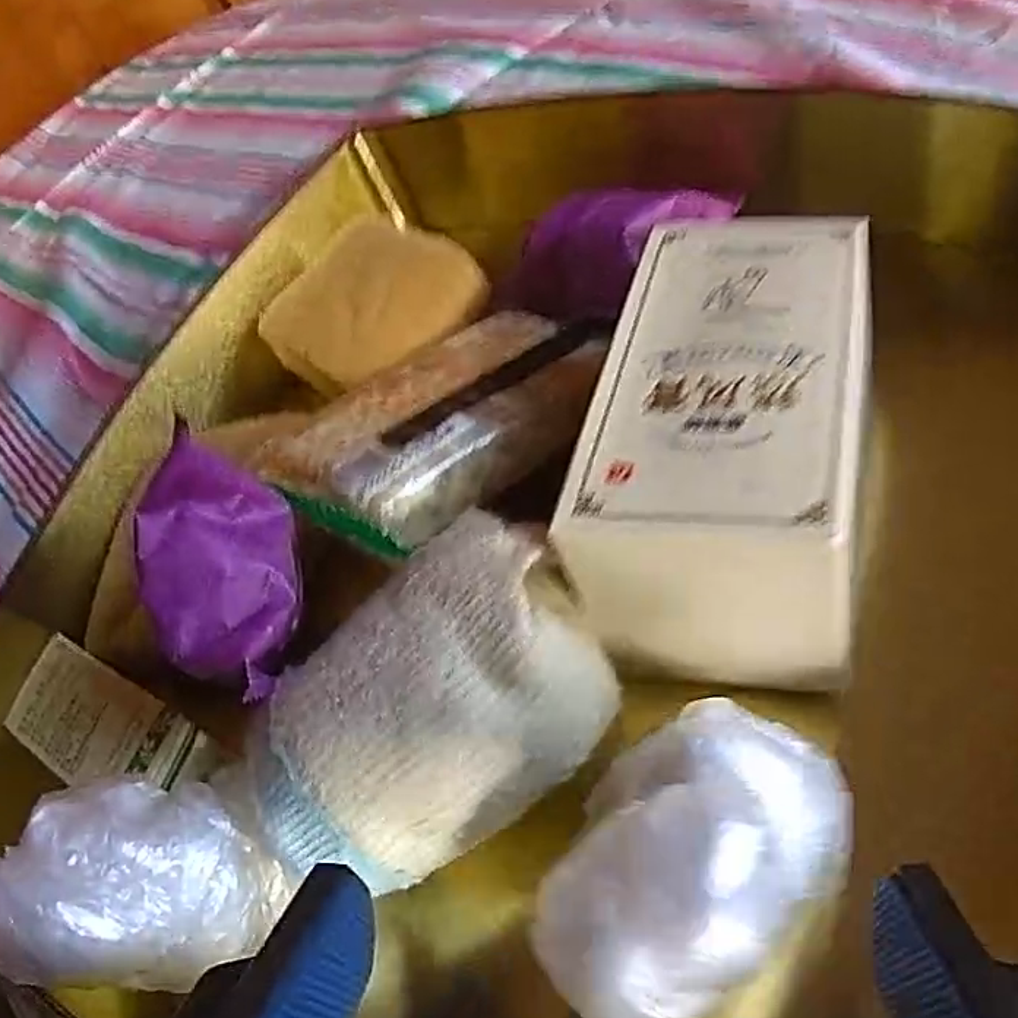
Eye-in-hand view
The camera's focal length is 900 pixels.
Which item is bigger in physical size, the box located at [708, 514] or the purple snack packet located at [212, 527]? box
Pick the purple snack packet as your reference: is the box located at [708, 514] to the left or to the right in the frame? right
